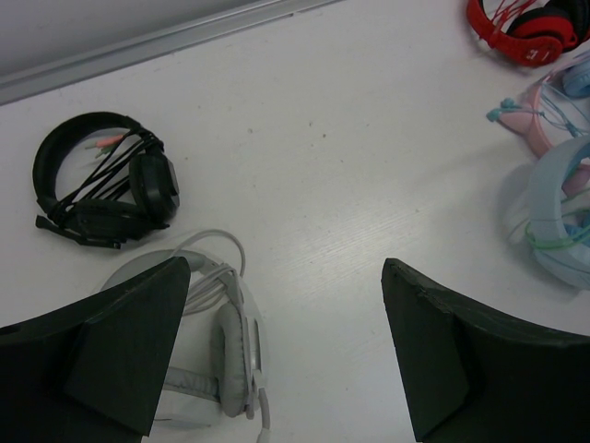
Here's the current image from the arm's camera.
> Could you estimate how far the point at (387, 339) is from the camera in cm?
47 centimeters.
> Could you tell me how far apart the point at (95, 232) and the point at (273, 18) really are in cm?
42 centimeters.
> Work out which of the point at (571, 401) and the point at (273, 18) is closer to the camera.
The point at (571, 401).
